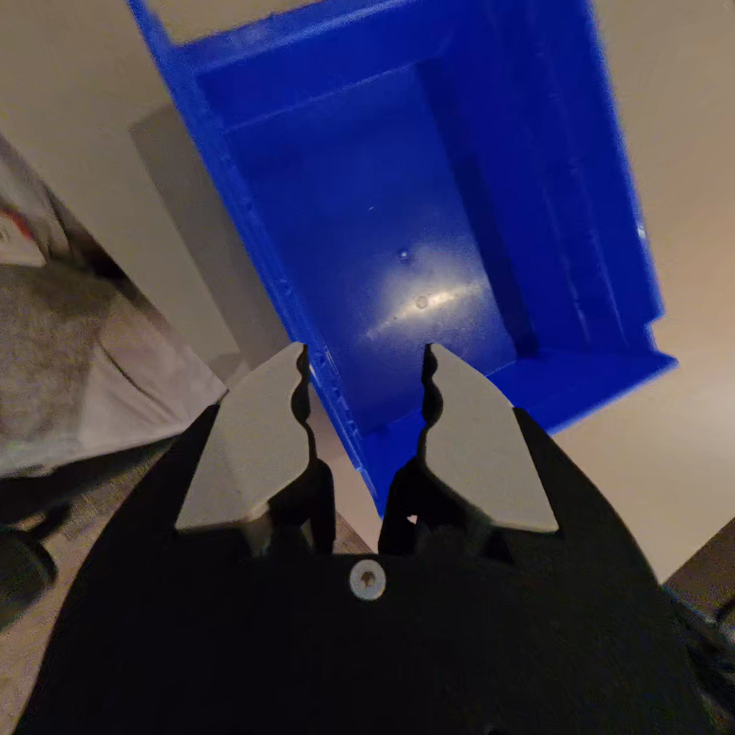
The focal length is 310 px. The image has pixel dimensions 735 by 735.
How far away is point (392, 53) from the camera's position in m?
0.223

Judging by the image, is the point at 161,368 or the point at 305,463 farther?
the point at 161,368

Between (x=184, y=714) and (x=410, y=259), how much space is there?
0.268 metres

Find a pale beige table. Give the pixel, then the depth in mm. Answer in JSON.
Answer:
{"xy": [636, 477], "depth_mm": 329}

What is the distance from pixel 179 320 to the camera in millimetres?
239

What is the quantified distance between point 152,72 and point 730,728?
196.9 cm

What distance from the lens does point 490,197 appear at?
0.266m

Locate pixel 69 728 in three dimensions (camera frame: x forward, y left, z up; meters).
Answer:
(0.037, 0.035, -0.043)

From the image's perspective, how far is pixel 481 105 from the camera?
23.9 centimetres

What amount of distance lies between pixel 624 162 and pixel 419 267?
0.139 m

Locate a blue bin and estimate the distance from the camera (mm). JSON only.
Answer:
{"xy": [254, 222], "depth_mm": 154}

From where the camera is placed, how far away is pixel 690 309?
31.7 centimetres

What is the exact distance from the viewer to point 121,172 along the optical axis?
0.222m

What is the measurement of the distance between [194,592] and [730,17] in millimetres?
565

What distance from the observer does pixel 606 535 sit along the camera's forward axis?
0.198 feet

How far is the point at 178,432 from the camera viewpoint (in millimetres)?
430

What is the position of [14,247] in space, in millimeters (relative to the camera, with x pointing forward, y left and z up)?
(277, 317, 108)

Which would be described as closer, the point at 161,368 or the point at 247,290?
the point at 247,290
